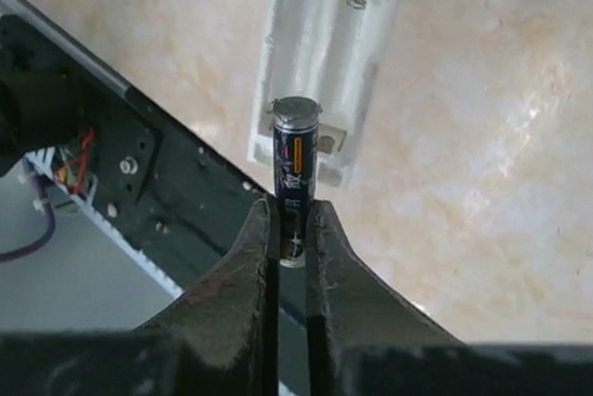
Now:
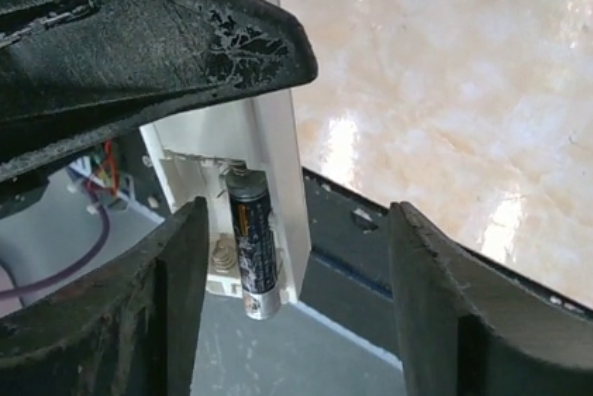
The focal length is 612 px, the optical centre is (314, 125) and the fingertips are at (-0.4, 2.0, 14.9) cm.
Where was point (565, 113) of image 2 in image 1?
[559, 206]
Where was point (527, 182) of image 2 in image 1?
[507, 264]
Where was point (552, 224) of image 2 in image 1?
[520, 309]
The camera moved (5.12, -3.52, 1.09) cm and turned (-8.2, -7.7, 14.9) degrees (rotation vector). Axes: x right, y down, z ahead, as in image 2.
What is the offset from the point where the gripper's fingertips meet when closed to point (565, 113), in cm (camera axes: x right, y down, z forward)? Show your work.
In image 1: (559, 206)
Lens distortion: small
With the camera's turn undone = (559, 206) rotated by (8.2, 7.7, -14.9) degrees = (661, 40)
Disparity in x = 661 - 565 = 96 px
Pixels from centre = 661 - 314 = 347 px
Depth = (focal length * move right - pixels from centre * move ahead) / disparity = (612 * 5.12 - 347 * 1.09) / 96 = (3133.44 - 378.23) / 96 = 2755.21 / 96 = 28.7 cm
Right of the camera = (x - centre x) * depth / focal length = (565 - 314) * 28.7 / 612 = 11.8 cm
Down from the camera = (y - centre y) * depth / focal length = (113 - 125) * 28.7 / 612 = -0.6 cm
From the fingertips = (right, down, depth) - fingertips = (11.8, -0.6, 28.7) - (-0.4, 2.0, 14.9) = (12.2, -2.6, 13.8) cm
Would the fingertips close on that exact spot? no
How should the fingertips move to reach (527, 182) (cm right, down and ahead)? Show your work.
In image 1: (507, 264)
Lens distortion: small
With the camera's turn undone = (507, 264) rotated by (8.2, 7.7, -14.9) degrees = (617, 113)
Disparity in x = 617 - 527 = 90 px
Pixels from centre = 617 - 314 = 303 px
Depth = (focal length * move right - pixels from centre * move ahead) / disparity = (612 * 5.12 - 303 * 1.09) / 90 = (3133.44 - 330.27) / 90 = 2803.17 / 90 = 31.1 cm
Right of the camera = (x - centre x) * depth / focal length = (527 - 314) * 31.1 / 612 = 10.8 cm
Down from the camera = (y - centre y) * depth / focal length = (182 - 125) * 31.1 / 612 = 2.9 cm
From the fingertips = (right, down, depth) - fingertips = (10.8, 2.9, 31.1) - (-0.4, 2.0, 14.9) = (11.2, 0.9, 16.2) cm
Would the fingertips close on that exact spot? no
